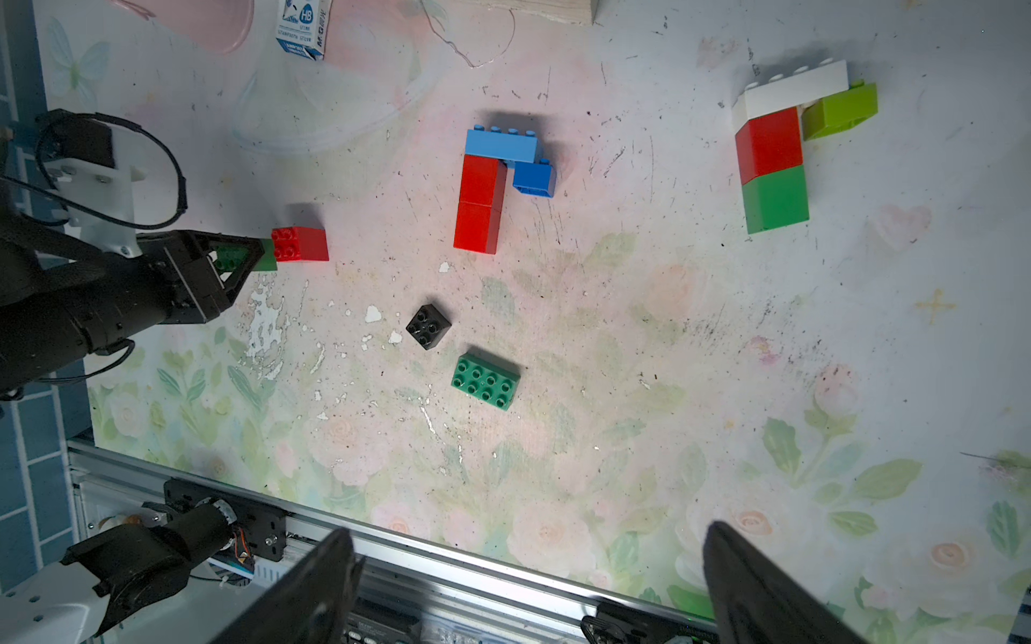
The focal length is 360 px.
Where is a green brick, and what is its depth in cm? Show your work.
Pixel: (481, 379)
Edge pixels: (456, 368), (514, 394)
Size in the image = √((514 - 456)² + (394 - 368)²) = 64 px
True size ≈ 6.4 cm
Distance = focal length × true size / size in the image = 360 × 6.4 / 64 = 36.0 cm
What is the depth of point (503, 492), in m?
0.403
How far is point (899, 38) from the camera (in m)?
0.271
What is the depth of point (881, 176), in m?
0.284
